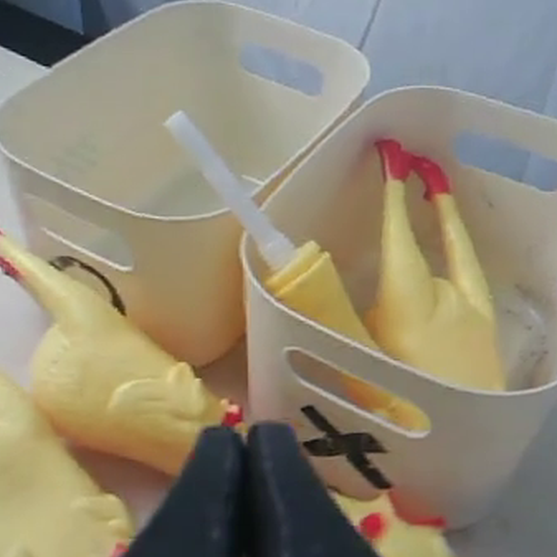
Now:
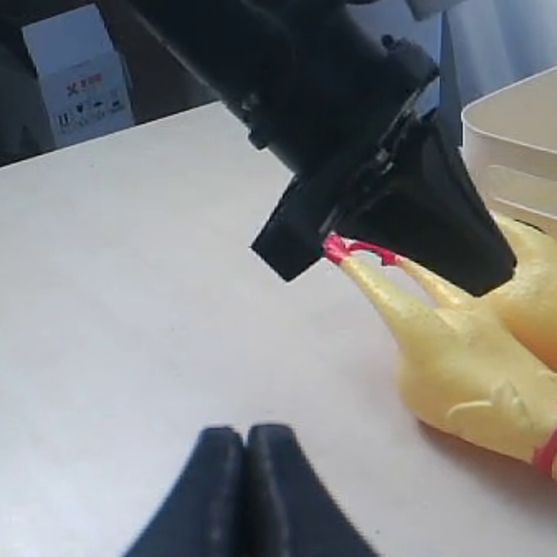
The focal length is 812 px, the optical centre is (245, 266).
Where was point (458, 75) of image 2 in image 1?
out of view
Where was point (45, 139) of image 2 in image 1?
out of view
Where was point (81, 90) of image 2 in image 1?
out of view
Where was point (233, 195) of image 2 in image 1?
out of view
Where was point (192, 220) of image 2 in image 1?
out of view
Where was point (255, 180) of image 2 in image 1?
out of view
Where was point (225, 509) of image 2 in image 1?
on the gripper
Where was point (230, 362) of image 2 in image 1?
out of view
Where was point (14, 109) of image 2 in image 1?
out of view
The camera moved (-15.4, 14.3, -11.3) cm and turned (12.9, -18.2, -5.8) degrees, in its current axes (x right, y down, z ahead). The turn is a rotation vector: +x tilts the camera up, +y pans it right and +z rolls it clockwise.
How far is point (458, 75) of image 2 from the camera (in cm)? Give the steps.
Match in image 1: out of view, so can't triangulate
Depth: about 130.4 cm
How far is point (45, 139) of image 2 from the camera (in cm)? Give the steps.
Match in image 1: out of view, so can't triangulate
Depth: about 184.6 cm
